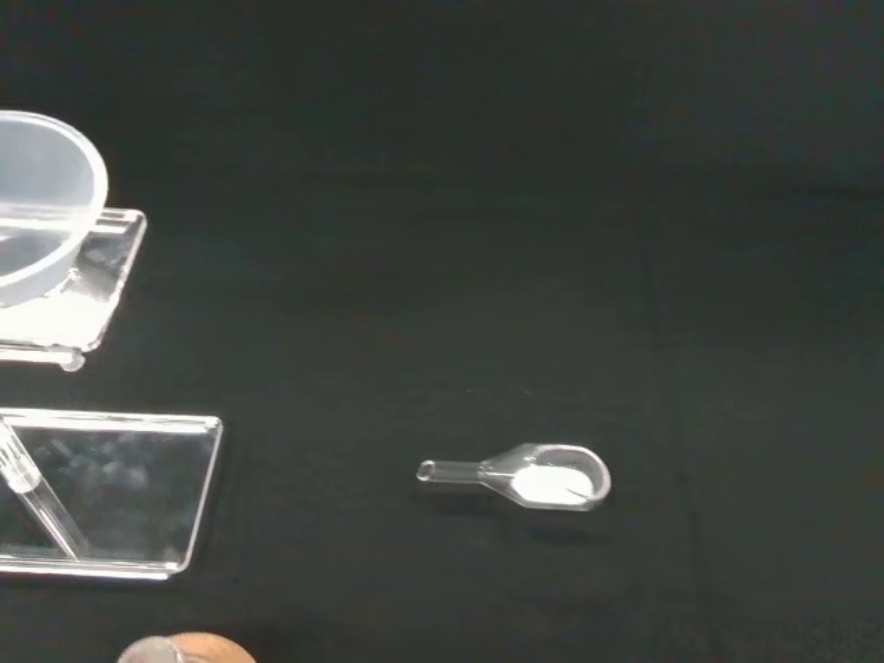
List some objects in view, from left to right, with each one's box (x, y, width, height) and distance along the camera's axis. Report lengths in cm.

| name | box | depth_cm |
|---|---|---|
| translucent plastic bowl | [0, 110, 108, 197] | 33.5 |
| clear glass tube | [0, 419, 88, 142] | 46.2 |
| clear plastic tray | [0, 409, 222, 171] | 47.2 |
| clear plastic tray | [0, 209, 146, 161] | 32.0 |
| clear glass scoop | [417, 445, 195, 66] | 47.8 |

